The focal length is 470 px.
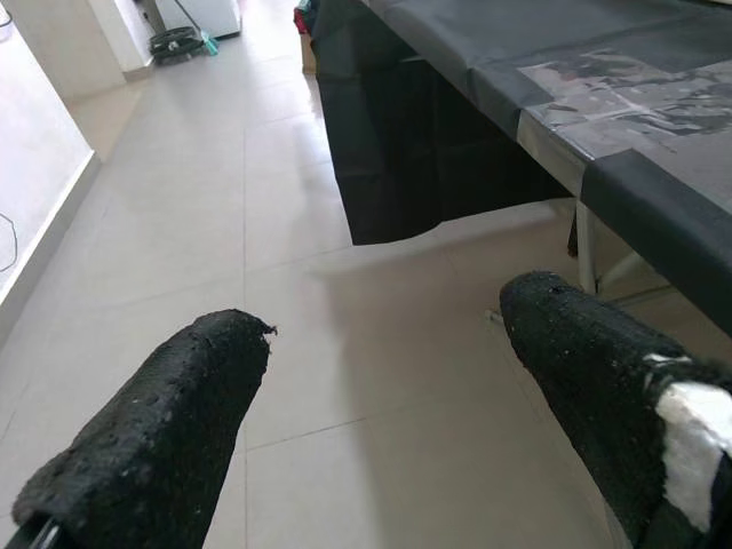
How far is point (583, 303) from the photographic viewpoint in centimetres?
8.0

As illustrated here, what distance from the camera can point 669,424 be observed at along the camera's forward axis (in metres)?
0.058

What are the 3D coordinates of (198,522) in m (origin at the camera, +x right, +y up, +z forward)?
(-0.026, -0.037, 0.069)

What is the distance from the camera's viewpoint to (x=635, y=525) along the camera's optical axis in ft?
0.220

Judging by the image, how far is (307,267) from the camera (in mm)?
1285

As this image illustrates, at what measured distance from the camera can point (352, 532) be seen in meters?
0.784

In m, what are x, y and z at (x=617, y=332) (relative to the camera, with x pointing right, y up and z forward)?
(0.036, -0.009, 0.069)

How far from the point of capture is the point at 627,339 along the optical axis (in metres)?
0.067

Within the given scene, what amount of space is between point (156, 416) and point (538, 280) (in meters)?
0.072

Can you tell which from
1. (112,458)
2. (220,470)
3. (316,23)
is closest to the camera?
(112,458)

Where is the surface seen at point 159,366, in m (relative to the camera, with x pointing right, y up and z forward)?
(-0.033, -0.014, 0.071)

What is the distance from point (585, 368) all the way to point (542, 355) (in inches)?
0.52

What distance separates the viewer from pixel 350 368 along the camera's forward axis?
100.9 centimetres

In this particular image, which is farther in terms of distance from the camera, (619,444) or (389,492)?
(389,492)

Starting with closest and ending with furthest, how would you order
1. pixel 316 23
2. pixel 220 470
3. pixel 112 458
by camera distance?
1. pixel 112 458
2. pixel 220 470
3. pixel 316 23

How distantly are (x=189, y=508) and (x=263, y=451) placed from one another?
2.986ft

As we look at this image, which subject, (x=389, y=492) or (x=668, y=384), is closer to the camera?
(x=668, y=384)

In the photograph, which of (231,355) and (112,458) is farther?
(231,355)

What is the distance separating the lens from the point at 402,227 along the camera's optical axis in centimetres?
100.9

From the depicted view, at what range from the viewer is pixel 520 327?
94 millimetres

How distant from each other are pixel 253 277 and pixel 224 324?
124.6cm

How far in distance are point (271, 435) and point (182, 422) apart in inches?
36.48
